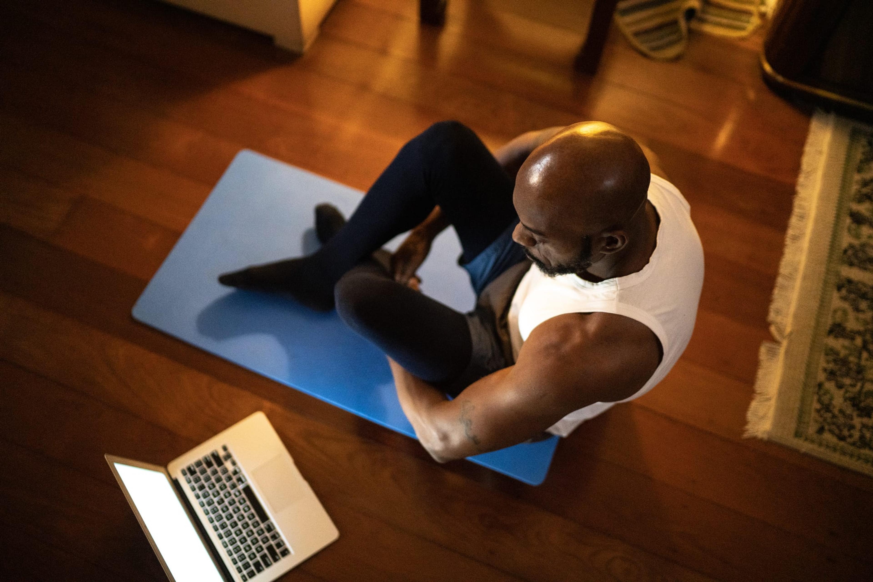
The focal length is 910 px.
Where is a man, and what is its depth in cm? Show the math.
Pixel: (523, 310)
Endpoints: (223, 282), (701, 268)
Size in the image = √((701 - 223)² + (282 - 268)²) = 478 px
Physical size ≈ 88.7 cm
Distance = focal length · physical size / size in the image = 910 · 88.7 / 478 = 168.9 cm
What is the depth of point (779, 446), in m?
2.262
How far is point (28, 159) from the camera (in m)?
2.451
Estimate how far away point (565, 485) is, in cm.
216.9
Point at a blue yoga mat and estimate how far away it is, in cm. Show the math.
Pixel: (283, 325)
Endpoints: (189, 227), (545, 471)
Size in the image = √((545 - 189)² + (471 - 227)²) = 432 px
Physical size ≈ 107.3 cm
Distance = focal length · physical size / size in the image = 910 · 107.3 / 432 = 226.0 cm
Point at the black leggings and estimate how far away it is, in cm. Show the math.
Pixel: (400, 210)
Endpoints: (387, 352), (455, 121)
Size in the image = √((455 - 387)² + (352 - 121)²) = 241 px
Physical size ≈ 49.9 cm
Distance = focal length · physical size / size in the image = 910 · 49.9 / 241 = 188.4 cm
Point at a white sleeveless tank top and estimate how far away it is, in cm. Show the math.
Pixel: (626, 295)
Endpoints: (516, 358), (699, 240)
Size in the image = √((699 - 516)² + (358 - 240)²) = 218 px
Physical size ≈ 38.8 cm
Distance = focal length · physical size / size in the image = 910 · 38.8 / 218 = 162.0 cm
